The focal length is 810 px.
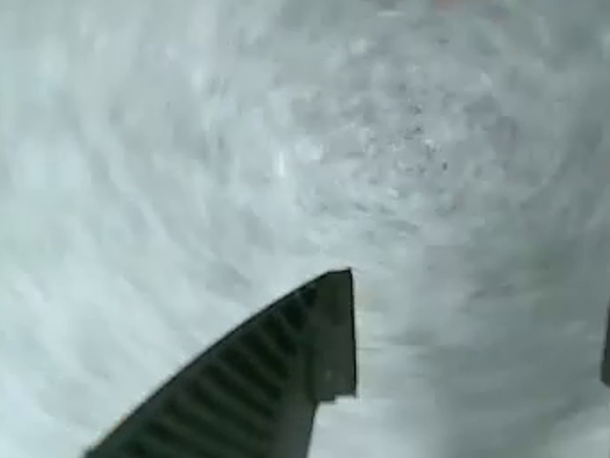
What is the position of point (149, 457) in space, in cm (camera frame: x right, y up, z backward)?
(-1.7, -2.5, -9.5)

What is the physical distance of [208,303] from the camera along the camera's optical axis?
7.99 inches

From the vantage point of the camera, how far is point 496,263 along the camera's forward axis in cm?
19.2

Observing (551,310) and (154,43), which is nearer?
(154,43)

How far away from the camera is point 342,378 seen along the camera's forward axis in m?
0.124

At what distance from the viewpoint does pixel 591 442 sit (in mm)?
232

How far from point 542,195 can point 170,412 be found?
0.108 metres

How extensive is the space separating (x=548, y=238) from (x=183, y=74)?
9.1 cm

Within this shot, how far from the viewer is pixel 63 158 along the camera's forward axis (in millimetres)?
179

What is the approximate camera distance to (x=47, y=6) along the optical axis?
158 mm

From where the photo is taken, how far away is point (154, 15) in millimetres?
158

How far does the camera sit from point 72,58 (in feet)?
0.540

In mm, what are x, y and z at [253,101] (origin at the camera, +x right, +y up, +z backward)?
(-11, 27, -168)

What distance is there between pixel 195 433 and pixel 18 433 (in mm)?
152

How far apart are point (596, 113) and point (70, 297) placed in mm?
130

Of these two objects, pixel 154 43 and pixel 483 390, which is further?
pixel 483 390

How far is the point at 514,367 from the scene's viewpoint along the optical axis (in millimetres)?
213

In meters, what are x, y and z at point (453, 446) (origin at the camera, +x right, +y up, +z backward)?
(0.042, -0.062, -0.233)

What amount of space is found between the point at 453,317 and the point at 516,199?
0.126ft

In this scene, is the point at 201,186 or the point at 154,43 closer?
the point at 154,43

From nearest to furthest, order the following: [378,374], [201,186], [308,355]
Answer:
1. [308,355]
2. [201,186]
3. [378,374]

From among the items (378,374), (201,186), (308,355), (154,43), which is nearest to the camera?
(308,355)

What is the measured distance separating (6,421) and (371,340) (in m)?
0.100
